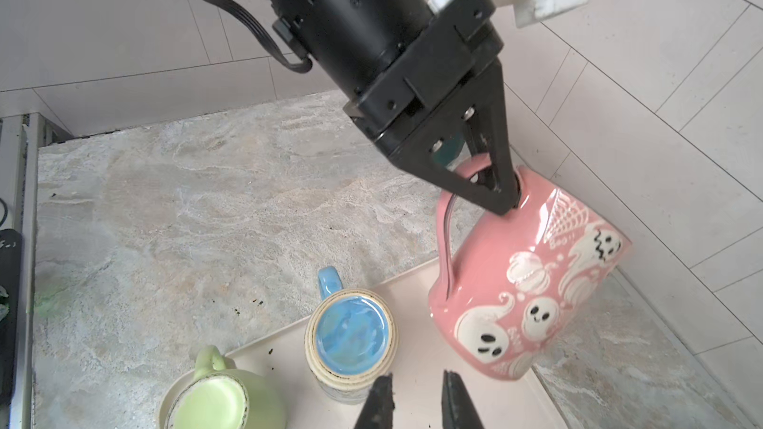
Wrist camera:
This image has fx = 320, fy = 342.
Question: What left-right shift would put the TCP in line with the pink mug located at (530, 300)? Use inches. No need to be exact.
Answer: 3 in right, approximately.

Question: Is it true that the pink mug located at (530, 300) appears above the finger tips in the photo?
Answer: Yes.

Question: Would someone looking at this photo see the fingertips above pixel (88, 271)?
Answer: No.

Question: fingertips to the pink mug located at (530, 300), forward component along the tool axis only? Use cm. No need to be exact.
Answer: Estimated 8 cm.

